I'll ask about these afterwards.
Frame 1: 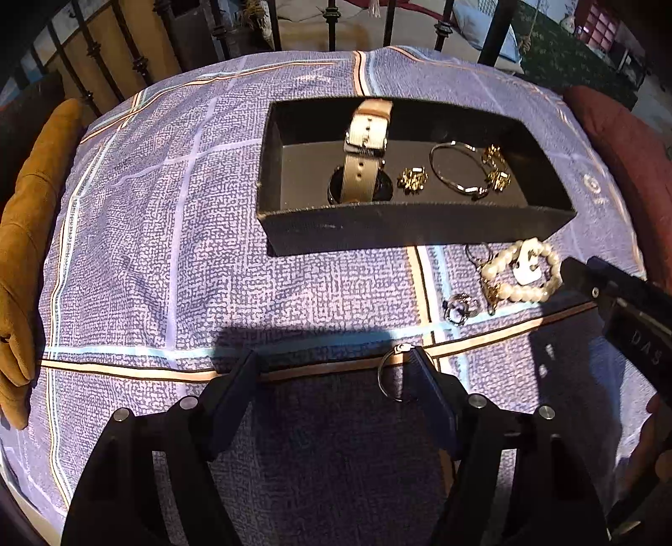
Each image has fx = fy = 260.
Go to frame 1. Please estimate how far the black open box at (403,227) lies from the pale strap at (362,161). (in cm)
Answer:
3.9
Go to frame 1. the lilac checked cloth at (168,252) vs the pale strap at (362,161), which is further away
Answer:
lilac checked cloth
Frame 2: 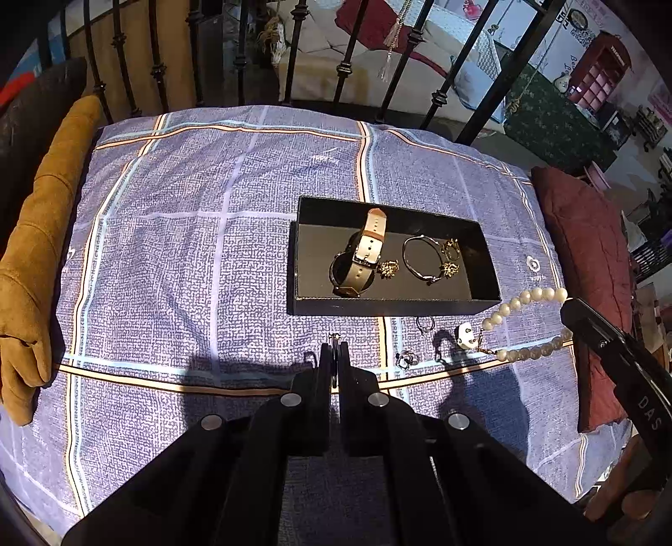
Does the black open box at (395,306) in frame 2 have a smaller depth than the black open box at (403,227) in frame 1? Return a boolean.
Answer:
false
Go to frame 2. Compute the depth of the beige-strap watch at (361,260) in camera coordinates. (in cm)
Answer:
18.9
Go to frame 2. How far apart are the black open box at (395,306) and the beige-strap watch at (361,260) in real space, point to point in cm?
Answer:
4.8
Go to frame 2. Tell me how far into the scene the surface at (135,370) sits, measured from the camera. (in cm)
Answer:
15.5
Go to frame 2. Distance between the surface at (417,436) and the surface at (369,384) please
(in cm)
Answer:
3.1
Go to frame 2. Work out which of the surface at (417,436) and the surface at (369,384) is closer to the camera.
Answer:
surface at (417,436)
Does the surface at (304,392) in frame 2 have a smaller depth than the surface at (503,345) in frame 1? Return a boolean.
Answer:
true
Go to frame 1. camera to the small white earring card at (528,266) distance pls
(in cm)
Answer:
14.0
